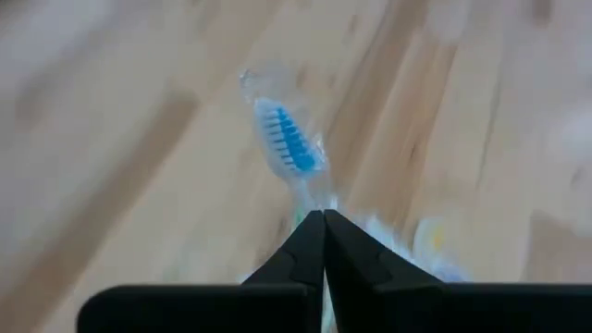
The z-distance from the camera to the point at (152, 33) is 262 millimeters.
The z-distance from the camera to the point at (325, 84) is 254 millimeters.
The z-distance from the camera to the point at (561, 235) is 213 millimeters.
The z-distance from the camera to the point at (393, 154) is 231 millimeters.
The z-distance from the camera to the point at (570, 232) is 215 millimeters.
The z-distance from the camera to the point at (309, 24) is 283 millimeters.
